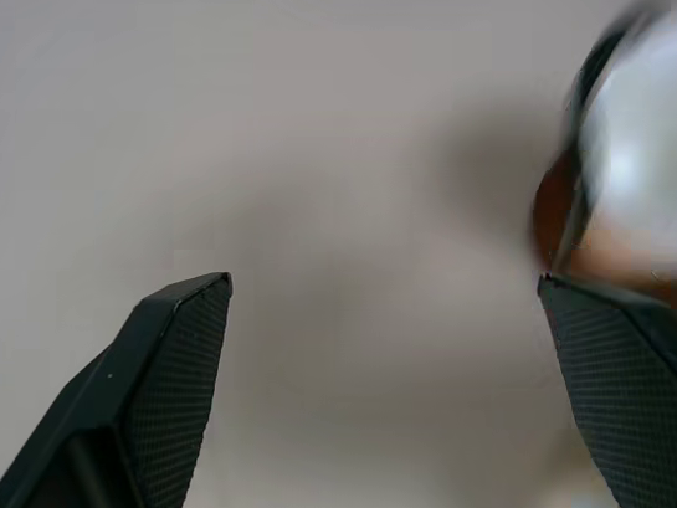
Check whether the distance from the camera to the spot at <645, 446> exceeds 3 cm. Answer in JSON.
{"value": true}
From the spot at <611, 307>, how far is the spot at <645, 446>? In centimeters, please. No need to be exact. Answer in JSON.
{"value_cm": 2}
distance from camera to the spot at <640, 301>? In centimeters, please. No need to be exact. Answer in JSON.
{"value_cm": 8}
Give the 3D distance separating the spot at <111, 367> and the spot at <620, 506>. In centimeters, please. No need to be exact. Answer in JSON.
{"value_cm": 8}
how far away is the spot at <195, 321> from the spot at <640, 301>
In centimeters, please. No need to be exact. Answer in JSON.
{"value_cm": 7}
